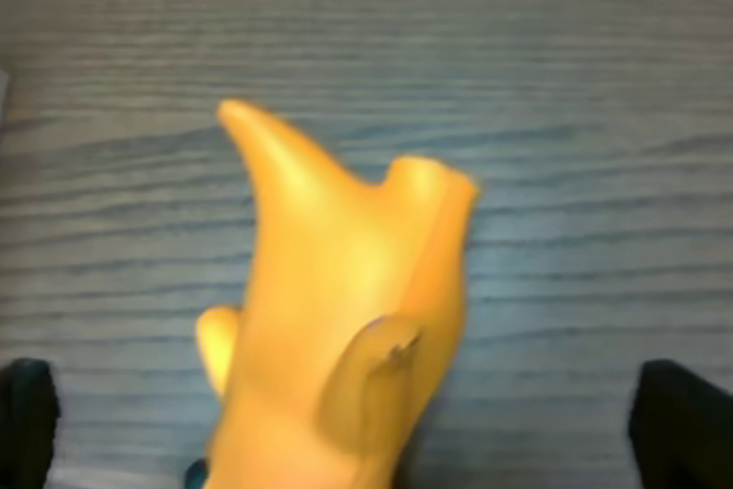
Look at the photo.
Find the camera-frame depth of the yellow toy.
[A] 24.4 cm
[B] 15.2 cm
B
